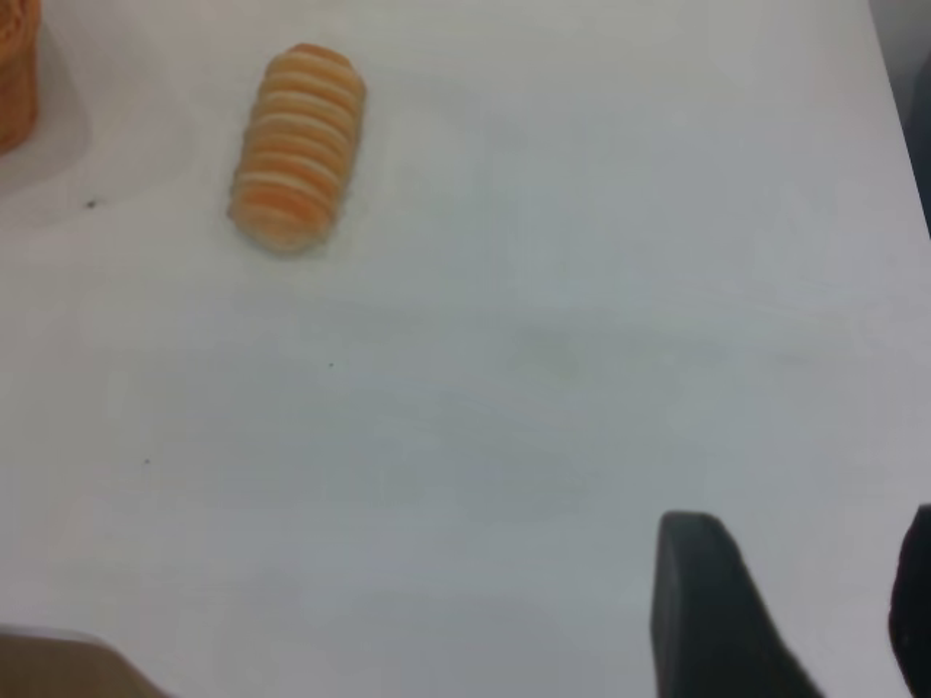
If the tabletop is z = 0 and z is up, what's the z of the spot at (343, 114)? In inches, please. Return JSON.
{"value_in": 1.3}

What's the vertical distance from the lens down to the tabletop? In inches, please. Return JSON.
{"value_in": 16.8}

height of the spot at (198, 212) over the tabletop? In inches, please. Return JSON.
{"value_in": 0.0}

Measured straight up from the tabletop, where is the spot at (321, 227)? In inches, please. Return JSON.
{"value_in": 0.9}

